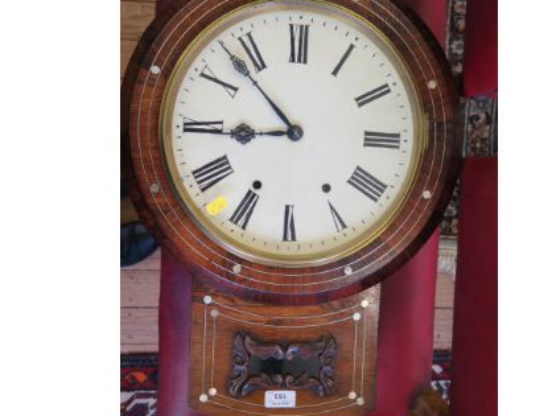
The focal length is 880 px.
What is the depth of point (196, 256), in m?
0.99
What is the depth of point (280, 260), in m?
1.00
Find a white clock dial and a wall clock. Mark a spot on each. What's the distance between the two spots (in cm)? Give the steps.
White clock dial: at (292, 131), depth ≈ 99.0 cm
Wall clock: at (289, 159), depth ≈ 99.8 cm
Offset in the image plane ≈ 3.1 cm
Depth offset = 99.8 − 99.0 = 0.8 cm
Distance = √(offset in the image plane² + depth offset²) = √(3.1² + 0.8²) = 3.2 cm
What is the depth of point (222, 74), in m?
0.98
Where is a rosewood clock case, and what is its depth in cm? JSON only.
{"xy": [284, 300], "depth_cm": 100.4}
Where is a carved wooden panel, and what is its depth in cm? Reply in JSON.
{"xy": [283, 358], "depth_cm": 103.0}
